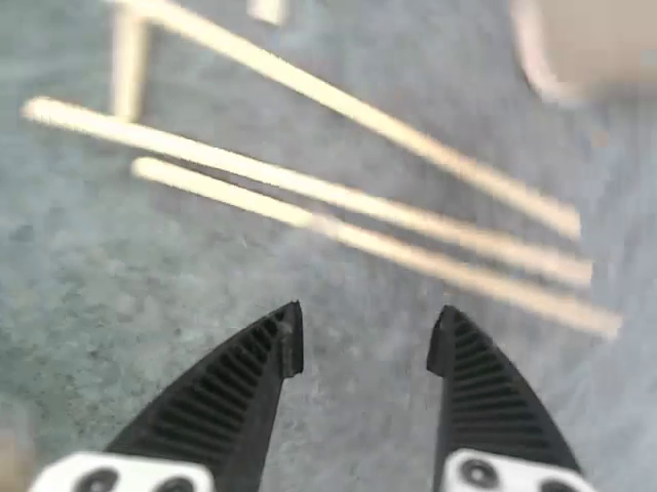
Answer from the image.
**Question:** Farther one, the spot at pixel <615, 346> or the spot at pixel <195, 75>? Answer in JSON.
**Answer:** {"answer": "spot at pixel <615, 346>"}

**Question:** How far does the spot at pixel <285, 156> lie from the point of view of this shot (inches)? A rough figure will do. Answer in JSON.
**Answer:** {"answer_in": 6}

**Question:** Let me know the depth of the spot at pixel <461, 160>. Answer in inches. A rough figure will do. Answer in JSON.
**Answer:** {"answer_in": 6}

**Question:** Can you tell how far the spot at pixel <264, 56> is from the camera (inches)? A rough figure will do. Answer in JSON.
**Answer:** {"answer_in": 5}

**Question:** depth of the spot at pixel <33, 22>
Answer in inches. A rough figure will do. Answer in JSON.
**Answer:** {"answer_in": 5}

